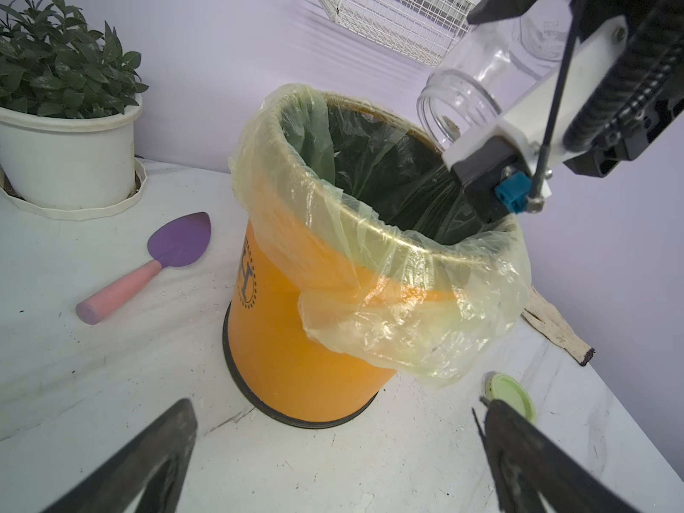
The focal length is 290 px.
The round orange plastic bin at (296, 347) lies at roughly 246 millimeters from the camera.
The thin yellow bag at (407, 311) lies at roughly 155 millimeters from the camera.
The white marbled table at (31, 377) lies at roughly 273 millimeters from the camera.
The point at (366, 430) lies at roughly 353 millimeters from the camera.
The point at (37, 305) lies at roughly 311 millimeters from the camera.
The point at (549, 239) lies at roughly 749 millimeters from the camera.
